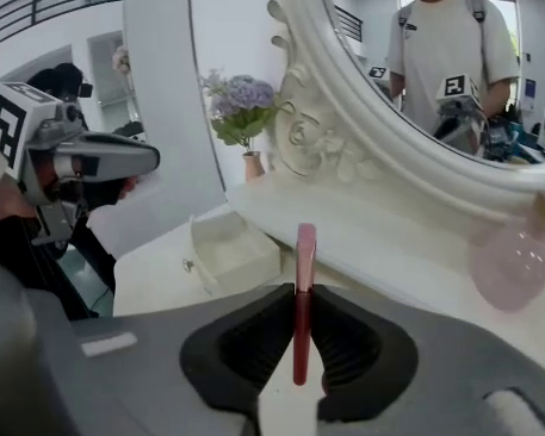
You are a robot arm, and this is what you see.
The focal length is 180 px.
In this image, the depth of the small open drawer @ (x=235, y=248) is roughly 346 mm.
The depth offset of the surface at (x=209, y=201) relative to the surface at (x=202, y=53) is 381 mm.
The Euclidean distance from the surface at (x=417, y=179) to the small open drawer @ (x=235, y=248) measures 315 mm.
From the lens, the surface at (x=464, y=204) is about 126 mm away.
The actual distance between the surface at (x=284, y=89) and the surface at (x=464, y=204) is close to 306 mm.
